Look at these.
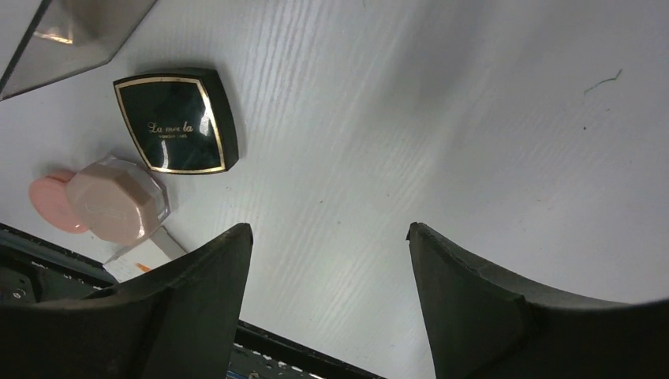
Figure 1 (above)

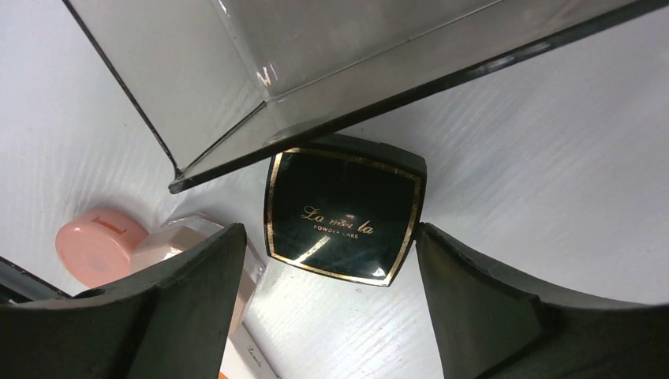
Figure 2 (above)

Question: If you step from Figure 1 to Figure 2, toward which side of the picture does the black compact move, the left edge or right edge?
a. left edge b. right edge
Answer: b.

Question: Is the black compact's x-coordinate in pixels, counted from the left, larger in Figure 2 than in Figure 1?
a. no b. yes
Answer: b.

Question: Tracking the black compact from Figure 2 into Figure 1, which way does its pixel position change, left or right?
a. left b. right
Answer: a.

